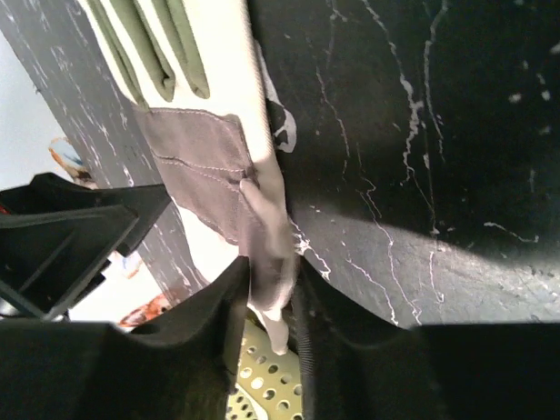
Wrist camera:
Which lies at a shorter distance from the camera: the spot at pixel x=521, y=60 or the spot at pixel x=369, y=228? The spot at pixel x=521, y=60.
Please tell me the depth of the spot at pixel x=206, y=322 as seen from the camera. About 0.08 meters.
Please report the distance between the lens and the spot at pixel x=324, y=31. About 0.11 meters.
